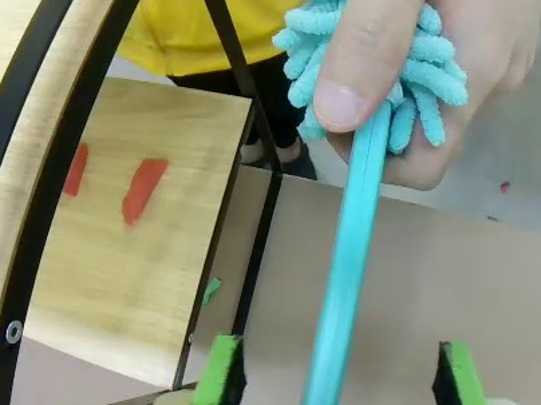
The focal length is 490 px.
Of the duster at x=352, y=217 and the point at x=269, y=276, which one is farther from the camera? the point at x=269, y=276
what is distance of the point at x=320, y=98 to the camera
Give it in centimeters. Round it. 13 cm
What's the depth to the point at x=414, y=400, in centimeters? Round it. 39 cm
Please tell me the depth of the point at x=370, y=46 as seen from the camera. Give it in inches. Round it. 5 in
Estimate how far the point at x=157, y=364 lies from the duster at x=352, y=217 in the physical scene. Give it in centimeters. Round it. 20 cm
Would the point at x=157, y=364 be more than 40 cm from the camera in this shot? no
